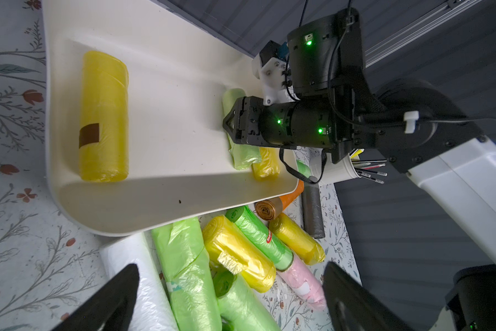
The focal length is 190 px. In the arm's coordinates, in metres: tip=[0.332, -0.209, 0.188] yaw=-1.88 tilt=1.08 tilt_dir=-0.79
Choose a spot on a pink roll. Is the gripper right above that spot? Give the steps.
Pink roll: pixel (297, 275)
Spot straight below the gripper: (144, 265)
Offset right in the image ≈ 0.269 m
Offset up in the image ≈ -0.022 m
Image right, in the arm's axes = (cos(yaw), sin(yaw)) = (cos(-1.88), sin(-1.88)) = (-0.304, -0.953)
Image up, in the arm's axes = (-sin(yaw), cos(yaw)) = (0.953, -0.304)
Move = offset right × image right + offset up × image up = 0.269 × (-0.304, -0.953) + (-0.022) × (0.953, -0.304) = (-0.103, -0.250) m
Target = tip + move = (0.332, -0.209) + (-0.103, -0.250) = (0.229, -0.459) m
Distance to move = √((-0.103)² + (-0.250)²) = 0.270 m
Lined up (within 0.02 m)? 0.270 ≥ 0.02, so no
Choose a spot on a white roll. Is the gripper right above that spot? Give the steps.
White roll: pixel (153, 318)
Spot straight below the gripper: (144, 265)
Offset right in the image ≈ 0.016 m
Offset up in the image ≈ -0.043 m
Image right, in the arm's axes = (cos(yaw), sin(yaw)) = (cos(-1.88), sin(-1.88)) = (-0.304, -0.953)
Image up, in the arm's axes = (-sin(yaw), cos(yaw)) = (0.953, -0.304)
Move = offset right × image right + offset up × image up = 0.016 × (-0.304, -0.953) + (-0.043) × (0.953, -0.304) = (-0.046, -0.002) m
Target = tip + move = (0.332, -0.209) + (-0.046, -0.002) = (0.286, -0.211) m
Distance to move = √((-0.046)² + (-0.002)²) = 0.046 m
Lined up (within 0.02 m)? 0.046 ≥ 0.02, so no
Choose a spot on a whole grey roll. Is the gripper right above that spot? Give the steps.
Whole grey roll: pixel (312, 212)
Spot straight below the gripper: (144, 265)
Offset right in the image ≈ 0.388 m
Offset up in the image ≈ 0.100 m
Image right, in the arm's axes = (cos(yaw), sin(yaw)) = (cos(-1.88), sin(-1.88)) = (-0.304, -0.953)
Image up, in the arm's axes = (-sin(yaw), cos(yaw)) = (0.953, -0.304)
Move = offset right × image right + offset up × image up = 0.388 × (-0.304, -0.953) + 0.100 × (0.953, -0.304) = (-0.023, -0.400) m
Target = tip + move = (0.332, -0.209) + (-0.023, -0.400) = (0.309, -0.609) m
Distance to move = √((-0.023)² + (-0.400)²) = 0.401 m
Lined up (within 0.02 m)? 0.401 ≥ 0.02, so no
